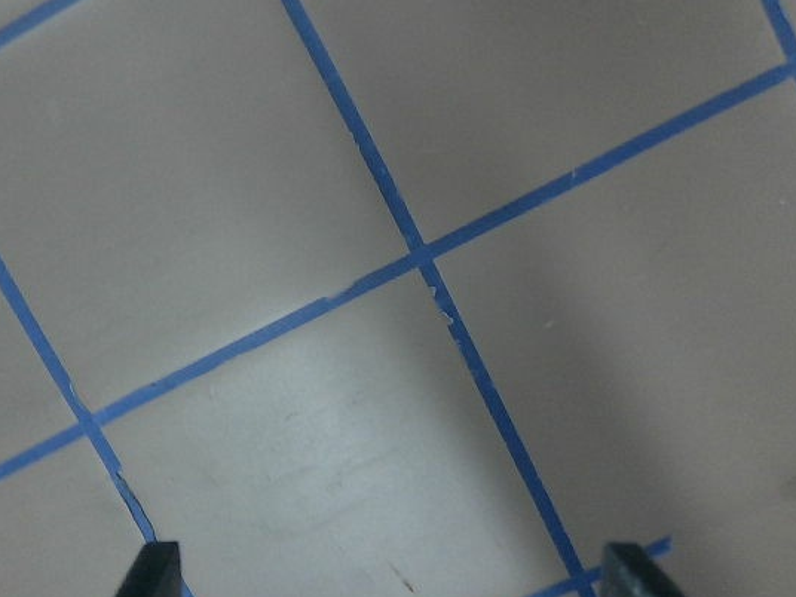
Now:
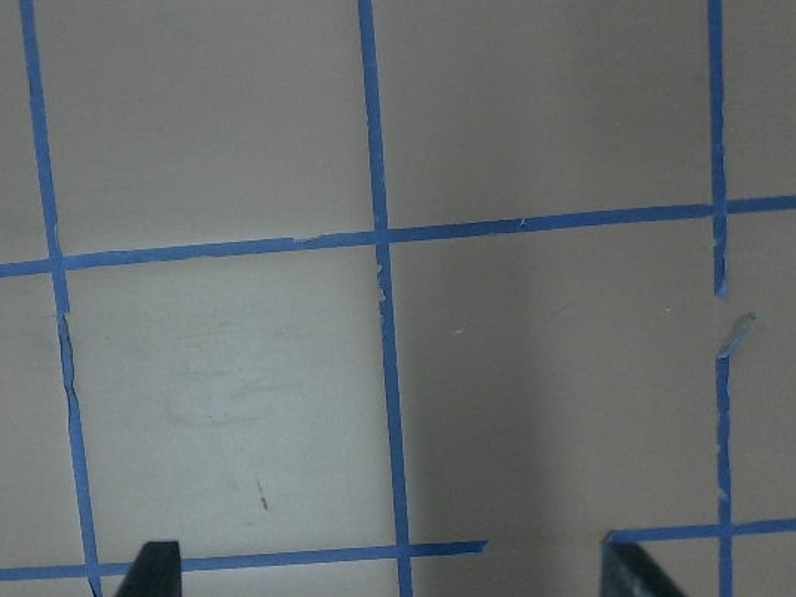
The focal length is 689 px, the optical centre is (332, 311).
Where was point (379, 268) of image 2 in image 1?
[432, 290]
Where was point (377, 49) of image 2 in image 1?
[333, 51]
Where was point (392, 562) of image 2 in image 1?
[573, 595]
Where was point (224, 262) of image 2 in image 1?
[262, 351]
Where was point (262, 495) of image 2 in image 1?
[403, 579]
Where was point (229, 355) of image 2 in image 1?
[307, 447]
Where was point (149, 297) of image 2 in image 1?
[198, 420]
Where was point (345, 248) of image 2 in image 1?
[386, 284]
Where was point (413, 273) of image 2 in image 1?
[472, 281]
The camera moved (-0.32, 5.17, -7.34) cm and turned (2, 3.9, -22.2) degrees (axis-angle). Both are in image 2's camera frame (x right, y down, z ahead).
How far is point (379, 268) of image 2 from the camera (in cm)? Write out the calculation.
Same point in image 1: (432, 290)
Lens distortion: small
Without the rotation = (432, 290) rotated by (-2, -3.9, 22.2) degrees = (382, 344)
Disparity in y = 344 - 268 = 76 px
Pixels from centre = 344 - 311 = 33 px
Depth = (focal length * move down - pixels from centre * move ahead) / disparity = (689 * 5.17 - 33 * (-7.34)) / 76 = (3562.13 - (-242.22)) / 76 = 3804.35 / 76 = 50.1 cm
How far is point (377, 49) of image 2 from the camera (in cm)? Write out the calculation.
Same point in image 1: (333, 51)
Lens distortion: small
Without the rotation = (333, 51) rotated by (-2, -3.9, 22.2) degrees = (380, 89)
Disparity in y = 89 - 49 = 40 px
Pixels from centre = 89 - 311 = -222 px
Depth = (focal length * move down - pixels from centre * move ahead) / disparity = (689 * 5.17 - (-222) * (-7.34)) / 40 = (3562.13 - 1629.48) / 40 = 1932.65 / 40 = 48.3 cm
